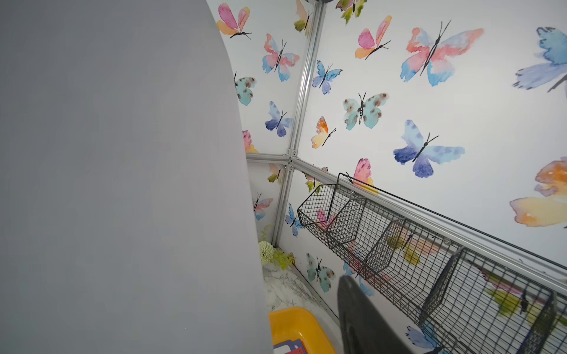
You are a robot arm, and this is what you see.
Q: Where along the depth axis is pixel column 520, row 270, counting from the camera?
A: 32.1 cm
Q: Pixel column 356, row 108 from pixel column 499, row 101, distance?
A: 30.5 cm
Q: For this image, determine the depth of pixel column 279, row 121.
A: 78.1 cm
Q: What is the depth value of pixel column 356, row 108?
A: 60.4 cm
Q: ok so pixel column 436, row 43 and pixel column 467, row 316, which one is further away from the camera in this shot
A: pixel column 436, row 43
Q: Looking at this photo, what's the depth of pixel column 434, row 264?
A: 42.5 cm
Q: Length of the straight line joining pixel column 520, row 270 and pixel column 467, row 316?
A: 12.7 cm
Q: From where this photo was taken, how far away is pixel column 499, row 101?
A: 36.1 cm
